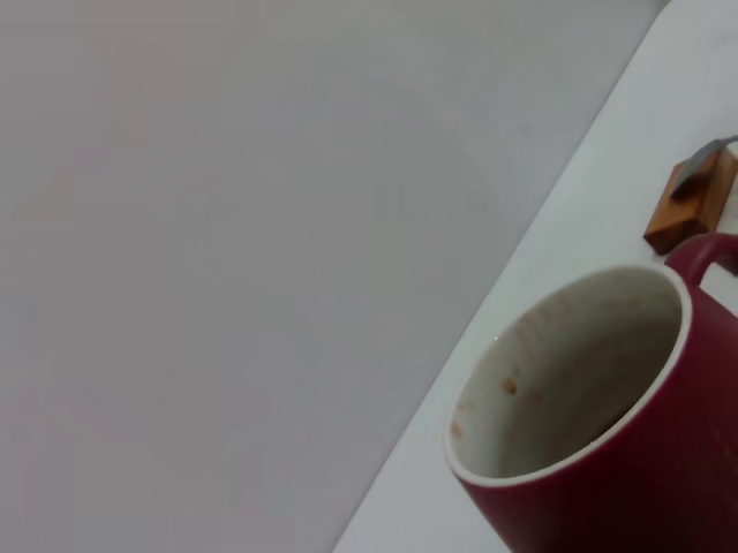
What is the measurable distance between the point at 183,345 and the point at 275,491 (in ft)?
0.327

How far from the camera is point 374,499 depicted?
16.43 inches

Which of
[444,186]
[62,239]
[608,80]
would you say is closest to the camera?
[62,239]

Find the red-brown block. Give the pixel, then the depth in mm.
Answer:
(690, 210), 343 mm

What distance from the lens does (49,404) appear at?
1.128 feet

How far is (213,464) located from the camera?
0.383 metres

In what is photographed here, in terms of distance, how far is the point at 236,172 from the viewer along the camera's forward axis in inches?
15.43

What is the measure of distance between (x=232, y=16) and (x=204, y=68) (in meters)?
0.035

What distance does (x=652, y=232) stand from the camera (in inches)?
14.03

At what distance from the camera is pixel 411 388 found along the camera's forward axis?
44.8 cm

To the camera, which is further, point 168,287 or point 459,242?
point 459,242

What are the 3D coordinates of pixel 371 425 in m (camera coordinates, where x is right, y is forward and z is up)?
(0.007, 0.433, -0.090)

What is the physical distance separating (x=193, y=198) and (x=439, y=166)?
16.9 cm

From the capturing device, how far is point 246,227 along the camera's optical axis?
1.296 ft

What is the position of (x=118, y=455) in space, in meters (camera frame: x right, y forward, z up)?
(-0.123, 0.359, -0.089)

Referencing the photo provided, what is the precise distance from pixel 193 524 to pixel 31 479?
0.280ft

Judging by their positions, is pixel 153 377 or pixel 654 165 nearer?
pixel 153 377

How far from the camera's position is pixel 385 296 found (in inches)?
17.38
